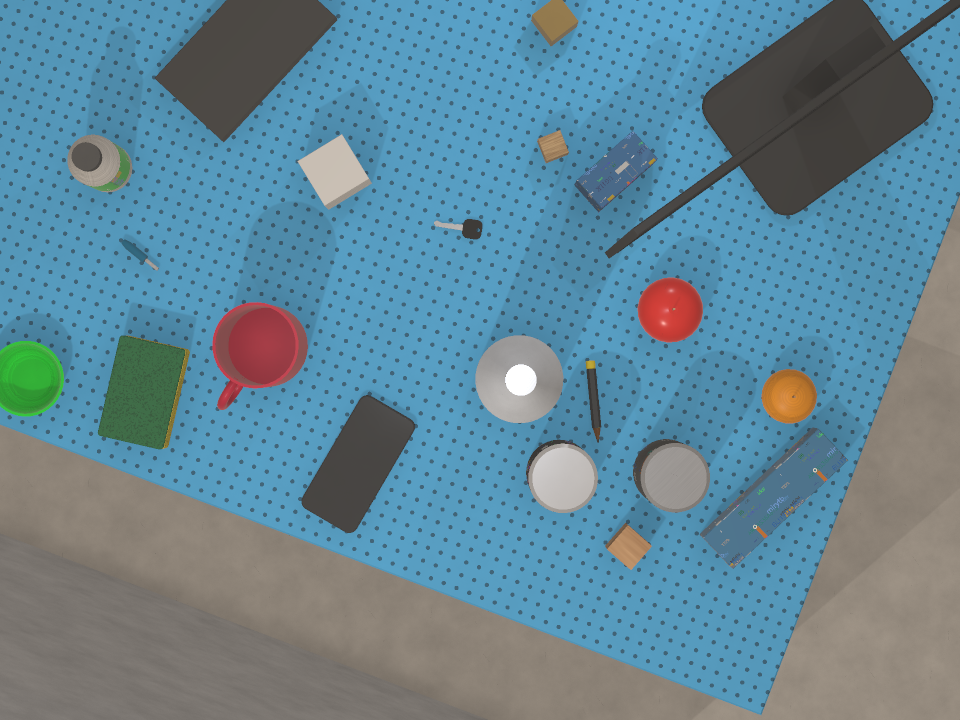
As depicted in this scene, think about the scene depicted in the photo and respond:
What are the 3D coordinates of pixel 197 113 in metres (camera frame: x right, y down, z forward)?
(-0.313, -0.273, 2.137)

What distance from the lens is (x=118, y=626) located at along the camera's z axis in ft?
8.877

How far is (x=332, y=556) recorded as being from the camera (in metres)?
3.070

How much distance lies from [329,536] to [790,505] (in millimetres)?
513

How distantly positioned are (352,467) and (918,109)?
29.38 inches

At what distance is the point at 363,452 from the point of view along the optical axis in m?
2.149

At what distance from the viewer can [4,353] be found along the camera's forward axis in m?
2.131

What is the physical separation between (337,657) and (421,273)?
108.8 centimetres

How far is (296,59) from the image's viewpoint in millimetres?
2138

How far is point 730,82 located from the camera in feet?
7.045

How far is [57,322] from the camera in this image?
2157mm

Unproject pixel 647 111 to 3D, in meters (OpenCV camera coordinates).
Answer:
(0.188, -0.278, 2.157)

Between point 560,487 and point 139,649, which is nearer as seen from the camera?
point 560,487

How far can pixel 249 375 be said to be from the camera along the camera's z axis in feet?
7.065

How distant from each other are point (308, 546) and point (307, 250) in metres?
1.007
